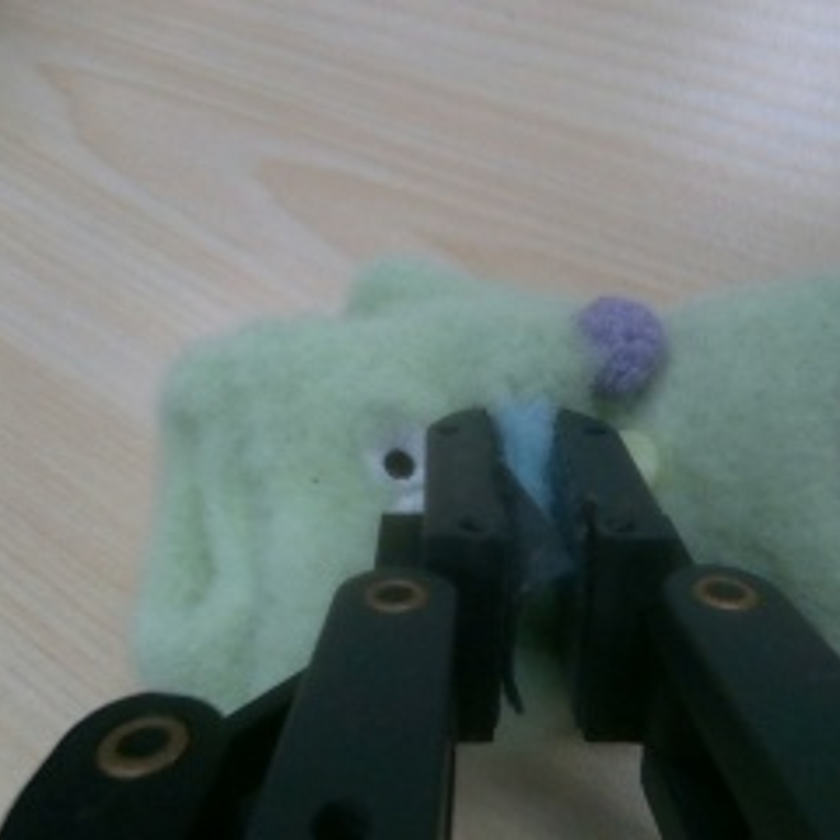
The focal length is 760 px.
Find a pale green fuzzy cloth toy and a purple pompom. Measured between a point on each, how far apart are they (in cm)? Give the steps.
Pale green fuzzy cloth toy: at (281, 474), depth ≈ 11.7 cm
Purple pompom: at (617, 337), depth ≈ 10.7 cm
Gap in the image plane ≈ 5.3 cm
Depth gap = 11.7 - 10.7 = 1.0 cm
Distance = sqrt(gap in the image plane^2 + depth gap^2) = sqrt(5.3^2 + 1.0^2) = 5.4 cm
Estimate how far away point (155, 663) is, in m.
0.10
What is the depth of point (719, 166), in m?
0.15
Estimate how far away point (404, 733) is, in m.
0.05
